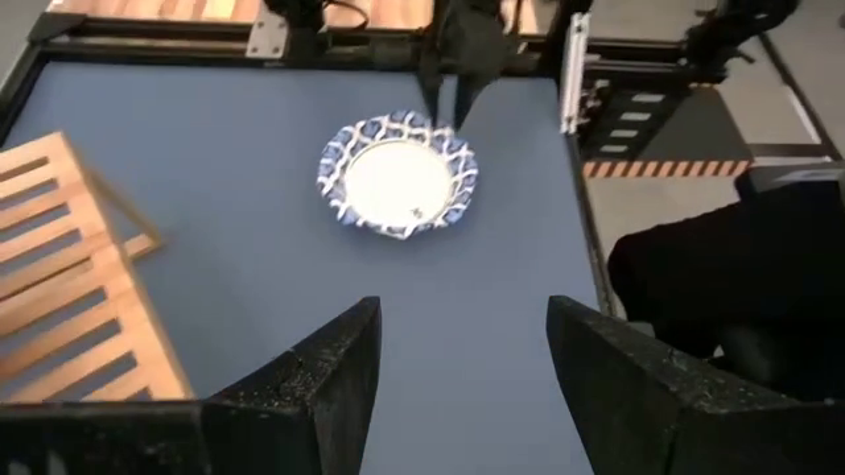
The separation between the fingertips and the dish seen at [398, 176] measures 44.4 cm.
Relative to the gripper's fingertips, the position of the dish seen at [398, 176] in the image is higher.
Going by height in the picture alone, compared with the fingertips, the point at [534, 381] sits lower.
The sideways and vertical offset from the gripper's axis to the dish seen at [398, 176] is 4.7 cm left and 5.2 cm down.
